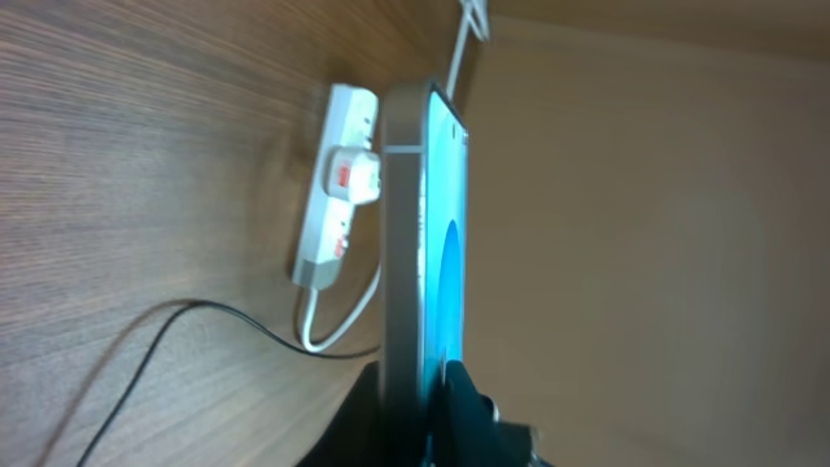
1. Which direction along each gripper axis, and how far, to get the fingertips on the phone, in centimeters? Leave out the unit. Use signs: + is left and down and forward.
-0.2, -5.8, -0.4
